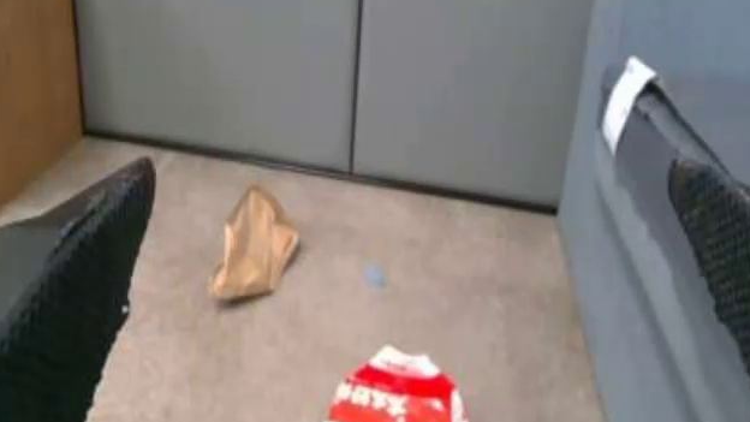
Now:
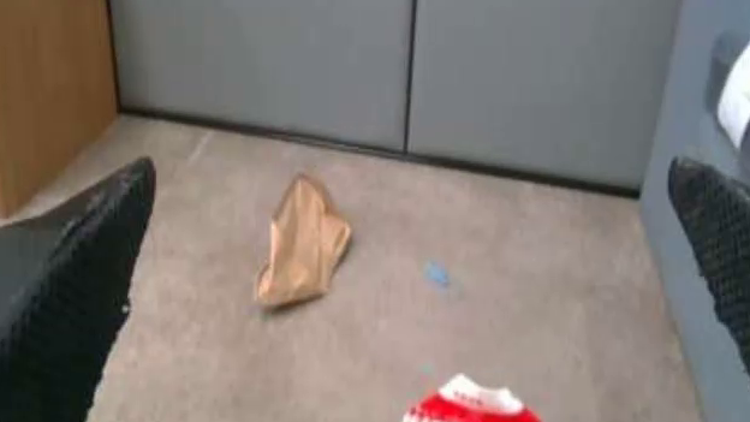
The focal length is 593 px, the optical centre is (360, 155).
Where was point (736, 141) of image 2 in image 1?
[613, 150]
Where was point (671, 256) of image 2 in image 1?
[575, 257]
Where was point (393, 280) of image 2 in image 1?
[336, 281]
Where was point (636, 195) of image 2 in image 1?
[554, 211]
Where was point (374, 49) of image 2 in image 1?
[322, 79]
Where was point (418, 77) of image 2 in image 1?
[362, 105]
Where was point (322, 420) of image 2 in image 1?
[268, 392]
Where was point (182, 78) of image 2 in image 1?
[144, 103]
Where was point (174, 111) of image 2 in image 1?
[137, 133]
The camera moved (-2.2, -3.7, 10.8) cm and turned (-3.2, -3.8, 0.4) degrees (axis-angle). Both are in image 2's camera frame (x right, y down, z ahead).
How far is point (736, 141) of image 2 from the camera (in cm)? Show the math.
Match in image 1: (613, 150)
Lens distortion: small
With the camera's turn undone = (613, 150) rotated by (3.2, 3.8, -0.4) degrees = (661, 114)
Shift in x = 661 - 736 = -75 px
Pixels from centre = 661 - 360 = 301 px
Depth = (focal length · move right - pixels from centre · move ahead) / shift = (593 · (-2.2) - 301 · 10.8) / (-75) = (-1304.6 - 3250.8) / (-75) = -4555.4 / (-75) = 60.7 cm
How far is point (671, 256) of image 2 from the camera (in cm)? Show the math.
Match in image 1: (575, 257)
Lens distortion: small, but non-square pixels can throw off triangulation
Depth ≈ 79.6 cm
